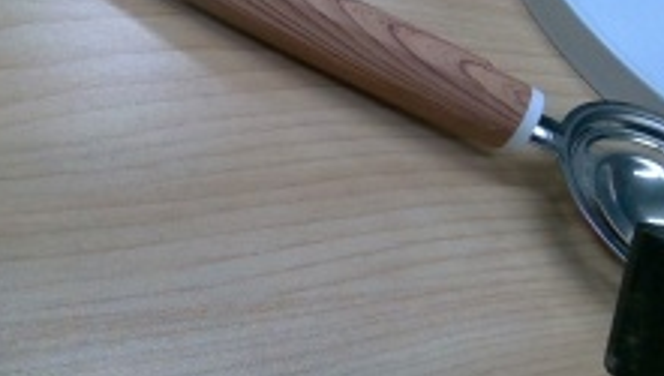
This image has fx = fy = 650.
Query: the depth at pixel (x=151, y=169)?
1) 14 cm
2) 23 cm
Result: 1
Query: the depth at pixel (x=193, y=22)?
1) 17 cm
2) 29 cm
Result: 1
Query: the depth at pixel (x=274, y=82)?
1) 11 cm
2) 7 cm
3) 17 cm
Result: 3
